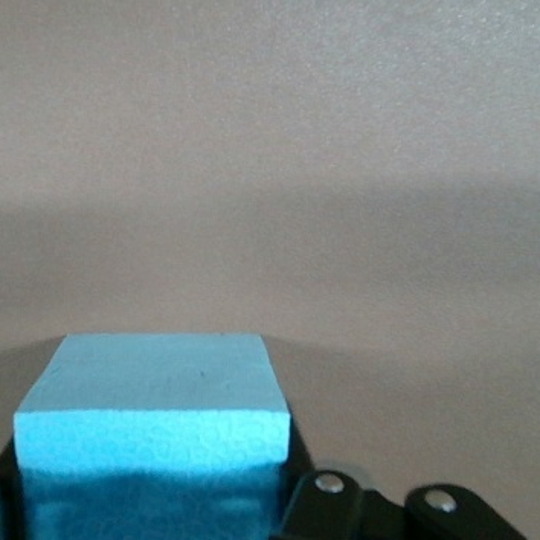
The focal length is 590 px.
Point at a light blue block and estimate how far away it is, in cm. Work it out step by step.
Position in the image: (151, 437)
Endpoints: (17, 453), (286, 453)
Size in pixels = 286 - 17 = 269 px
Actual size ~ 5.7 cm
Distance = focal length * actual size / size in pixels = 590 * 5.7 / 269 = 12.5 cm
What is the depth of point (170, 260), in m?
0.177
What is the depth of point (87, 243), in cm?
17.6
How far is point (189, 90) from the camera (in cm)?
17.1
